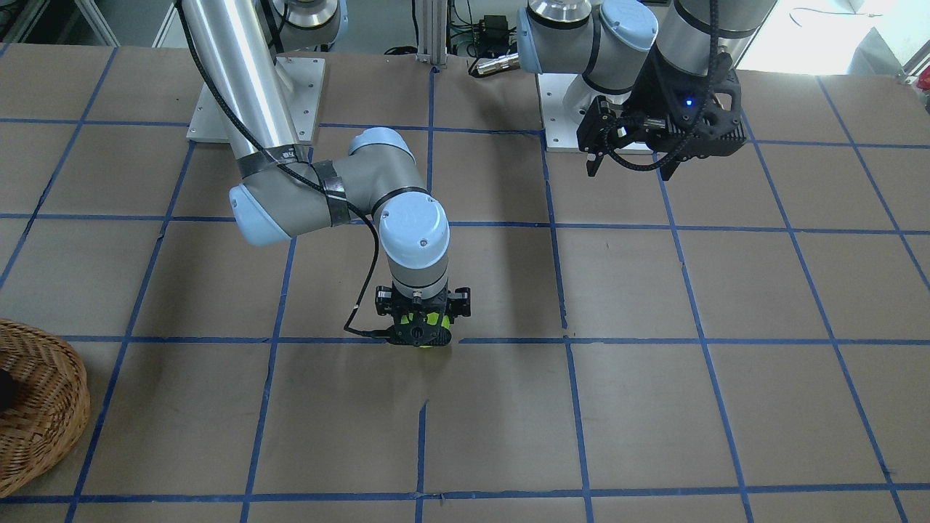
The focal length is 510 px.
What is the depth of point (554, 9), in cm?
89.1
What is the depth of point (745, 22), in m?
0.405
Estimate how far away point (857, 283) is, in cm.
94.6
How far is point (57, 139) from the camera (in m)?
1.035
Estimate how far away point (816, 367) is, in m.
0.863
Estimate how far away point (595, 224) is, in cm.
98.8
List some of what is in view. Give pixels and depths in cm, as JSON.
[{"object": "aluminium frame post", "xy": [433, 14], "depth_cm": 108.7}, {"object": "black power adapter", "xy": [495, 26], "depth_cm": 221.8}]
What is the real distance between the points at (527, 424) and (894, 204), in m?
0.904
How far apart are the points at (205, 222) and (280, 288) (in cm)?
20.6
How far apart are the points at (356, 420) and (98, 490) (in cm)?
36.6
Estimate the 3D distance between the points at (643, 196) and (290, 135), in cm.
71.9
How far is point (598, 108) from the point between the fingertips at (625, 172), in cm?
11.8
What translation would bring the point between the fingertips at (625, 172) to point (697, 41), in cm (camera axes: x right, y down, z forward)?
0.0, -7.5, -19.3
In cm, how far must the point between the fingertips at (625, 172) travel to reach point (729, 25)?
22.7
